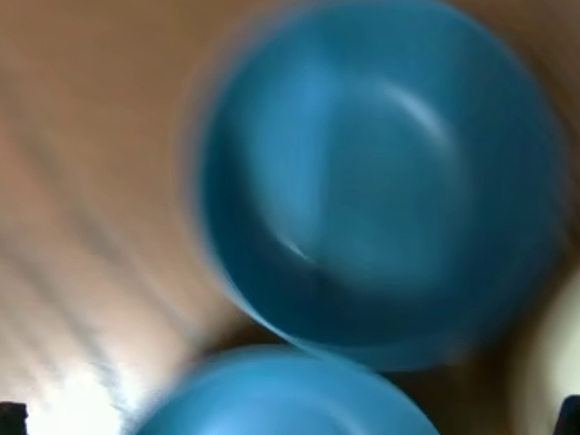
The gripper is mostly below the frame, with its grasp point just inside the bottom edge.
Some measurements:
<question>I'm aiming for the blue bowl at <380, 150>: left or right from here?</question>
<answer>With respect to the fingers, the blue bowl at <380, 150> is located on the right.</answer>
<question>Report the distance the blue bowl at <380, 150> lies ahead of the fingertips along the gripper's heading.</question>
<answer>Moving straight along its axis, the tool tip reaches the level of the blue bowl at <380, 150> after 8.9 in.</answer>
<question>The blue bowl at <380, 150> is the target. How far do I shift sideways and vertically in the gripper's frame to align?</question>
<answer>The alignment correction needed for the blue bowl at <380, 150> in the gripper's frame is 2.2 in to the right and 0.8 in down.</answer>
